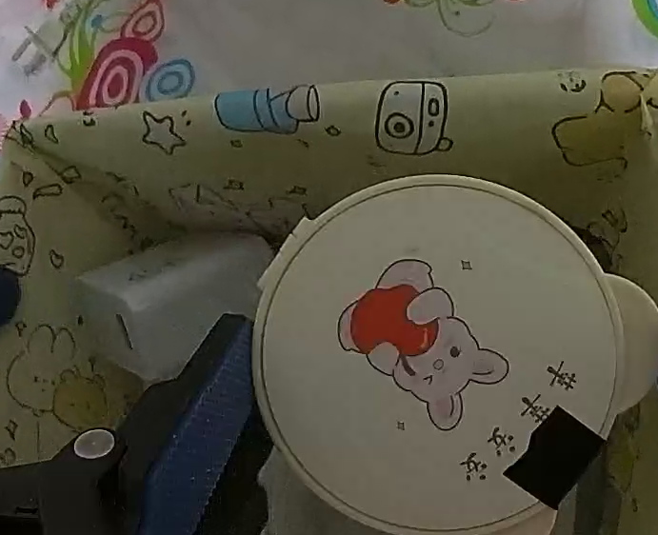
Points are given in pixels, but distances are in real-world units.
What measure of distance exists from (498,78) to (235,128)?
64 mm

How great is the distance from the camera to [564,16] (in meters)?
0.217

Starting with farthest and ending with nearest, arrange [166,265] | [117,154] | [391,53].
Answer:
[391,53]
[166,265]
[117,154]

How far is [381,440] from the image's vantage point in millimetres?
112

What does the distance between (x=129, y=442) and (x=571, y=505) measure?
0.134 metres

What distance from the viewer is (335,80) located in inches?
9.58

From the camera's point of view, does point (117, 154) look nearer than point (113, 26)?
Yes

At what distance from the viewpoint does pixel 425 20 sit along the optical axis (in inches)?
9.30

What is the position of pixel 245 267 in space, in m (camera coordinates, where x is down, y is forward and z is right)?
(0.001, 0.190, -0.027)

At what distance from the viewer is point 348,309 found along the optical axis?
11.5cm

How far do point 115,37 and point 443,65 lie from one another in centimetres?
18.2

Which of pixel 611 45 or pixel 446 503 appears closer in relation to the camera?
pixel 446 503

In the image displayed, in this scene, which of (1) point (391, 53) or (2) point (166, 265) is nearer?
(2) point (166, 265)

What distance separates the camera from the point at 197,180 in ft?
0.541

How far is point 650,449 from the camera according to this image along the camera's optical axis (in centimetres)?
12.0

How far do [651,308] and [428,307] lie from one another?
1.73 inches

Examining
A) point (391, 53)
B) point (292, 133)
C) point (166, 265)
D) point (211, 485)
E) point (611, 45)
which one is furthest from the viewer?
point (391, 53)

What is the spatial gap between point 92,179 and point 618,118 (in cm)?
15.7

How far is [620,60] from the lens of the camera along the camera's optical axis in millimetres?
206

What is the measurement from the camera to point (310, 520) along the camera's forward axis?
0.201 meters

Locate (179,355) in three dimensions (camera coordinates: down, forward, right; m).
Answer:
(0.027, 0.173, -0.046)

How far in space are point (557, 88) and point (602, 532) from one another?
0.134 metres

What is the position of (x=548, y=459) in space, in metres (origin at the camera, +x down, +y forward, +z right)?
(0.039, 0.105, 0.040)
